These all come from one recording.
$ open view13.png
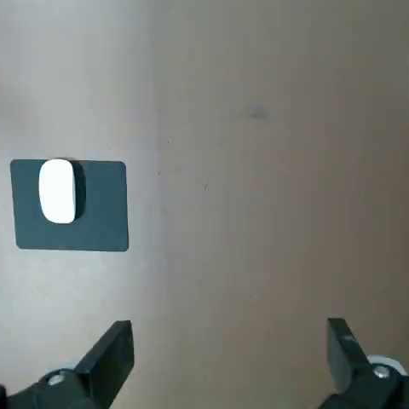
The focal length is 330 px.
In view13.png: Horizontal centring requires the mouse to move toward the right.
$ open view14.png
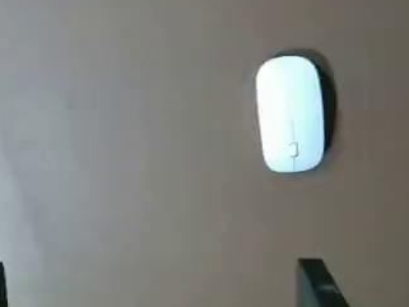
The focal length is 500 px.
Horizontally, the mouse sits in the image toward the right.
